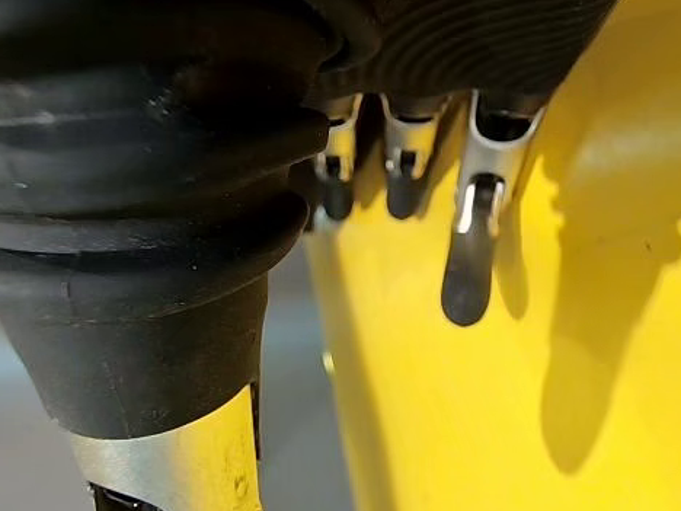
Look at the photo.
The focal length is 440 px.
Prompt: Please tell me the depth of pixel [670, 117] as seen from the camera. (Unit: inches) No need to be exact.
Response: 5 inches.

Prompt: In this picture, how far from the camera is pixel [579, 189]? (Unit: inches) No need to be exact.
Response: 6 inches.

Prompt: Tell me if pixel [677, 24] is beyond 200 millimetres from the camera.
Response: No.

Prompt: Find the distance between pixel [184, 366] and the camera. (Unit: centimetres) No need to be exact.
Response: 7 centimetres.

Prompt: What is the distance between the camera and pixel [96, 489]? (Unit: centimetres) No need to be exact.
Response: 8 centimetres.

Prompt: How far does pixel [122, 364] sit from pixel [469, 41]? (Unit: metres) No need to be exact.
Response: 0.08 metres.

